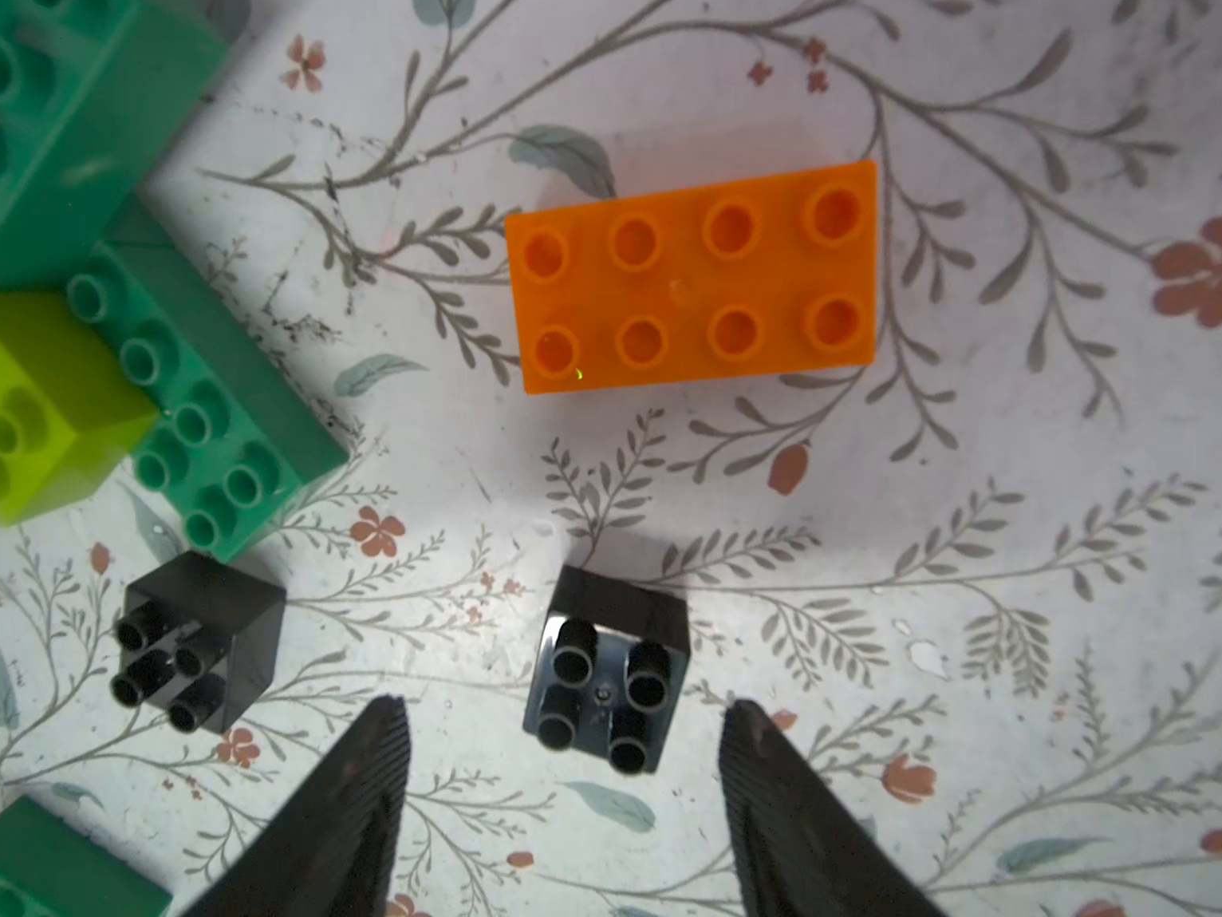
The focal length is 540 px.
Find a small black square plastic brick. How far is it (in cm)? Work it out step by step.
Position in the image: (615, 652)
Edges: (539, 653), (679, 692)
Apparent size = sqrt((679 - 539)^2 + (692 - 653)^2) = 145 px
True size: about 3.1 cm
Distance from the camera = focal length * true size / apparent size = 540 * 3.1 / 145 = 11.5 cm
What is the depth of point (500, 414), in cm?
13.0
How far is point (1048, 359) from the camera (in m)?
0.108
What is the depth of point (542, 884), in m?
0.165
